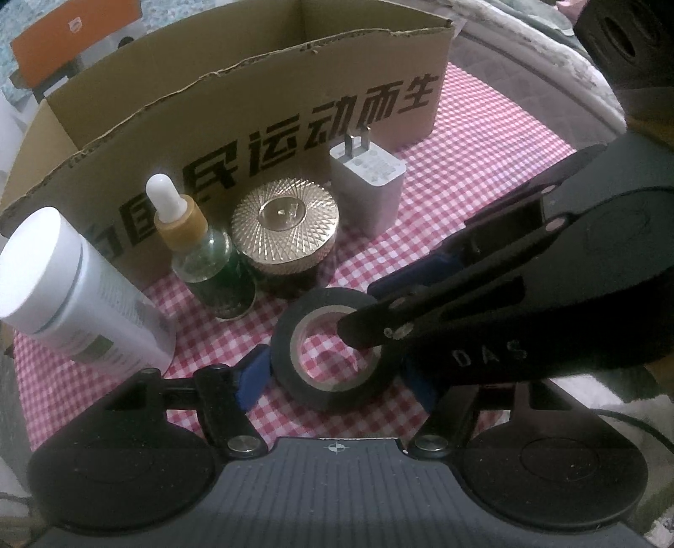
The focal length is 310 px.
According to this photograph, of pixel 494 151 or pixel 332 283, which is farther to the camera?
pixel 494 151

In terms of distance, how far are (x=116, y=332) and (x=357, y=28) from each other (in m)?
0.309

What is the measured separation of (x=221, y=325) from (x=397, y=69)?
194 millimetres

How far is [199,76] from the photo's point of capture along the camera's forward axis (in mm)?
267

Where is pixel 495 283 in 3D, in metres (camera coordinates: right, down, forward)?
(0.039, 0.001, 0.073)

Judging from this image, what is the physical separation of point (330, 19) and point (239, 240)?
272mm

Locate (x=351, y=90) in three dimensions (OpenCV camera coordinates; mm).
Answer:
(7, -113, 167)

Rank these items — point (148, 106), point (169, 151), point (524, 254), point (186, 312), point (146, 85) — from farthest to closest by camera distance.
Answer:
point (146, 85), point (186, 312), point (169, 151), point (148, 106), point (524, 254)

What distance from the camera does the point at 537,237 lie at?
3.09 inches

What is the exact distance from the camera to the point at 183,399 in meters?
0.090

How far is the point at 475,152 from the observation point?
0.804 ft

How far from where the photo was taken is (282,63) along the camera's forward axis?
12.6 cm

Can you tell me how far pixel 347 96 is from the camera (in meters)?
0.168

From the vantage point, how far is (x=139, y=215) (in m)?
0.141

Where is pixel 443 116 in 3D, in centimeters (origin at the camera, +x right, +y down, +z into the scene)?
(10.4, -16.4, 27.7)

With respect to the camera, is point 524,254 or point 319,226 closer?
point 524,254

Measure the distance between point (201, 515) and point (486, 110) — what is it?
381 mm

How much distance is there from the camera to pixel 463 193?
22.1 centimetres

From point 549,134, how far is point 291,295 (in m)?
0.329

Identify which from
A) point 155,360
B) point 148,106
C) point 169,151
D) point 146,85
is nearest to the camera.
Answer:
point 148,106

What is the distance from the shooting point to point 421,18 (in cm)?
17.5

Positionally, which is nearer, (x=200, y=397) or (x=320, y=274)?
(x=200, y=397)

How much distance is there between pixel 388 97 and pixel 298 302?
0.148 m
